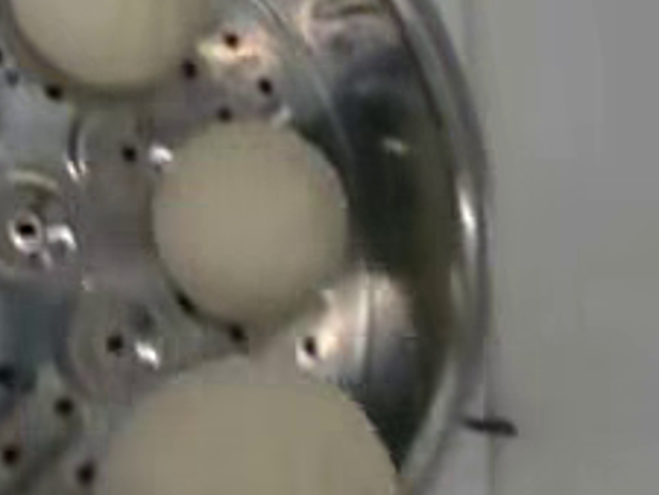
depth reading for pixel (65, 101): 0.355 metres
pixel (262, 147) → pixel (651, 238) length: 0.249 metres
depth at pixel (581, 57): 0.567 metres
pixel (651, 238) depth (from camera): 0.503 metres
